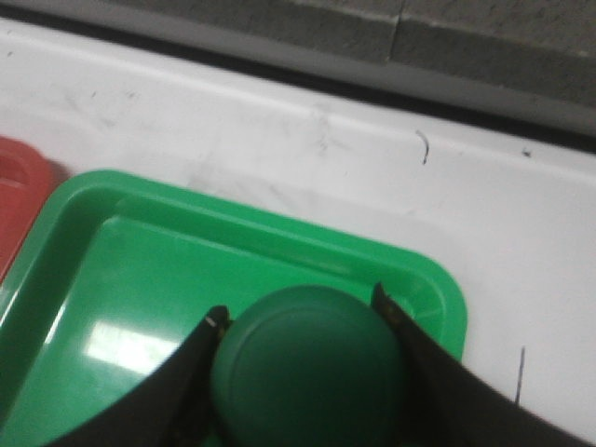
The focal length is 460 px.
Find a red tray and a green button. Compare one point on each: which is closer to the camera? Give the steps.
Red tray: at (25, 172), depth ≈ 29.6 cm
Green button: at (307, 374), depth ≈ 8.2 cm
Compare the depths: 8.2 < 29.6
Closer to the camera: green button
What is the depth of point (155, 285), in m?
0.293
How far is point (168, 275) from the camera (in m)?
0.296
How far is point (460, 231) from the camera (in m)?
0.304
